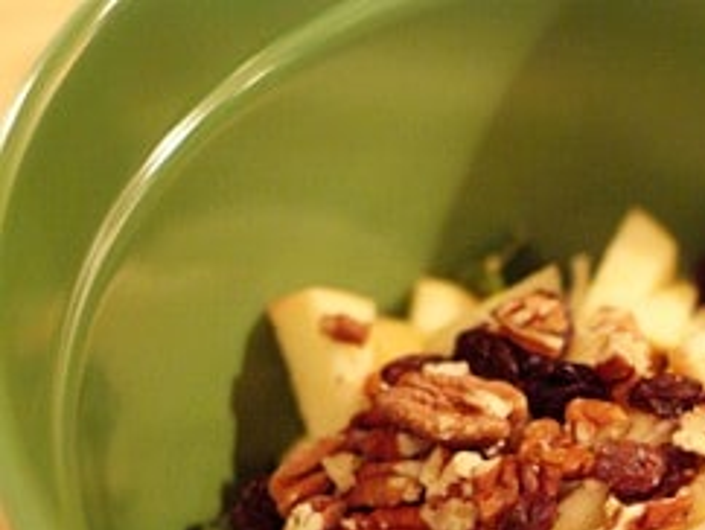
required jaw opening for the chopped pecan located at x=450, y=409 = 11 millimeters
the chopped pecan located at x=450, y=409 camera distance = 452 millimeters
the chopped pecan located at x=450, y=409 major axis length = 25 millimeters
